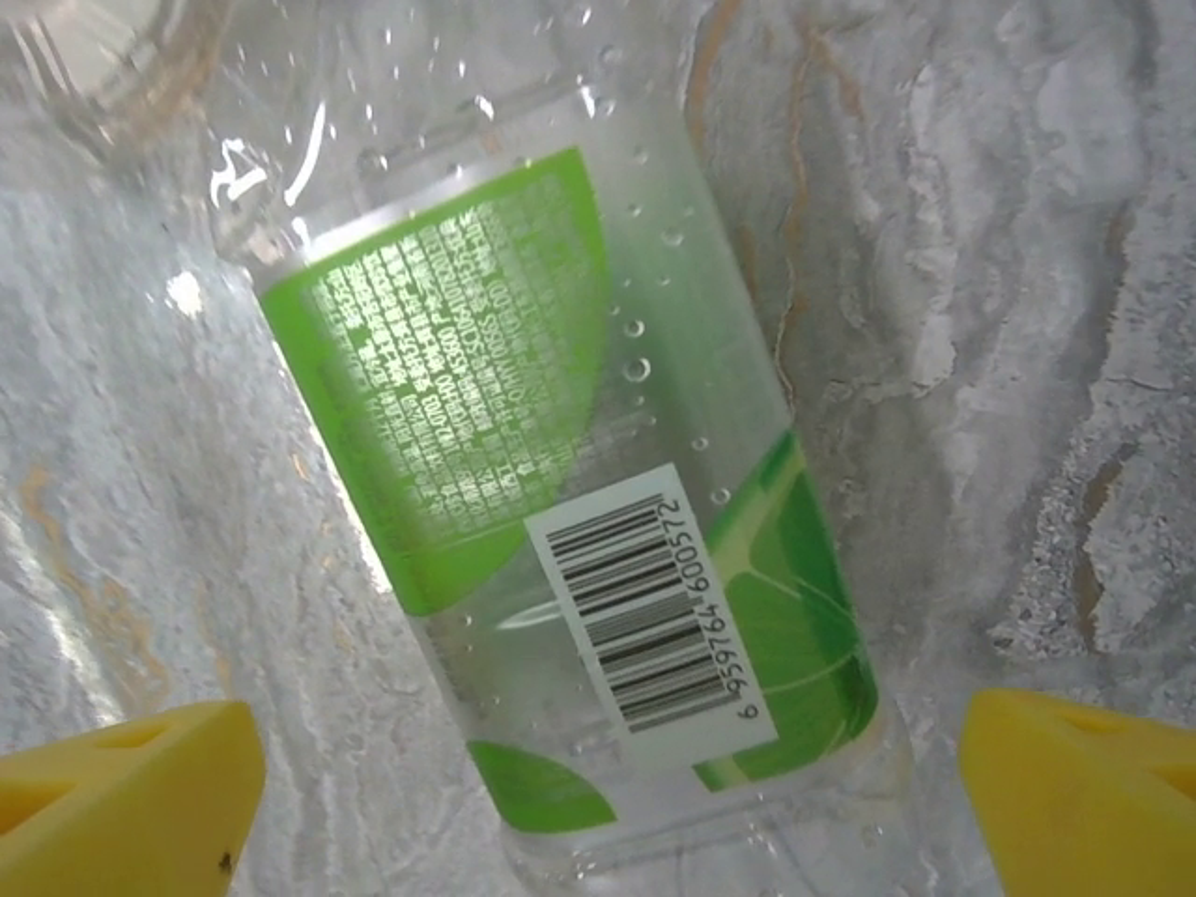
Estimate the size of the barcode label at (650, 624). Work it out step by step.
True span ≈ 3.4 cm
Opposite edges: (598, 492), (704, 762)
Span in pixels = √((704 − 598)² + (762 − 492)²) = 290 px
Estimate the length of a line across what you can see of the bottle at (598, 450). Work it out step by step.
True span ≈ 4.8 cm
Opposite edges: (369, 532), (777, 387)
Span in pixels = √((777 − 369)² + (532 − 387)²) = 433 px
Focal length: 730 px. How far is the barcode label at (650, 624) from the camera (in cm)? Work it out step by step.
Distance from the camera = focal length × true span / span in pixels = 730 × 3.4 / 290 = 8.6 cm
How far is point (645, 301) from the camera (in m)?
0.074
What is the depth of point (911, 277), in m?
0.125
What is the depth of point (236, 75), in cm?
12.4
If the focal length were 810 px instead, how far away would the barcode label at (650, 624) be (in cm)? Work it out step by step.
Distance from the camera = focal length × true span / span in pixels = 810 × 3.4 / 290 = 9.5 cm
